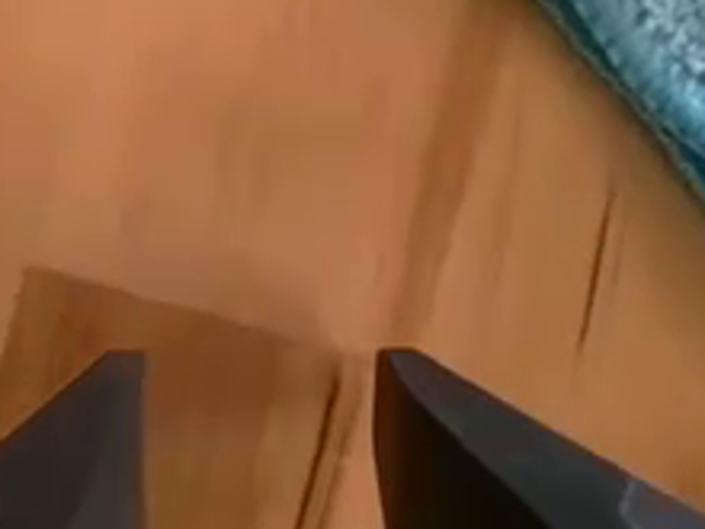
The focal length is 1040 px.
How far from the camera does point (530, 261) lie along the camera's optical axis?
0.122m

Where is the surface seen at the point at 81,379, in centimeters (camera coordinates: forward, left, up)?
(9.3, 2.5, -1.1)

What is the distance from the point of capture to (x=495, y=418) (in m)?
0.092

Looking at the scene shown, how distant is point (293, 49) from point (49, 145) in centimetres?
2.9

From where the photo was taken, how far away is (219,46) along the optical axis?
112 mm

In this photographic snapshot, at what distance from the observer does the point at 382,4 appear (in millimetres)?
116

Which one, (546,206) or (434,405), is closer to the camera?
(434,405)

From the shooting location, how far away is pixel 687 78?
0.120 metres

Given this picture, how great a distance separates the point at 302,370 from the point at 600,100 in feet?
0.148

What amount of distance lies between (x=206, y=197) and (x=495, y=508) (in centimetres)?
4.9

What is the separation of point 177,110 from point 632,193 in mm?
52

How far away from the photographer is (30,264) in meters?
0.109

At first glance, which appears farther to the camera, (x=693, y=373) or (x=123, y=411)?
(x=693, y=373)

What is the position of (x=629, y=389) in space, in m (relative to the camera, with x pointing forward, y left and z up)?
(0.126, -0.031, -0.014)

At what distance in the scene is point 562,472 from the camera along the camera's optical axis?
0.267 feet

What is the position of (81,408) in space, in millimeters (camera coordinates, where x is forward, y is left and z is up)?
(86, 23, -12)

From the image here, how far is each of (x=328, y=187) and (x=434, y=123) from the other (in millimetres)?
14

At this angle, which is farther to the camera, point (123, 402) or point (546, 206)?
point (546, 206)

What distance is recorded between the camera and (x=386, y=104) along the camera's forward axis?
4.59 inches

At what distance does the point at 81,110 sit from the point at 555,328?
5.8cm

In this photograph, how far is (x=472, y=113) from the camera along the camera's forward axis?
0.119 meters
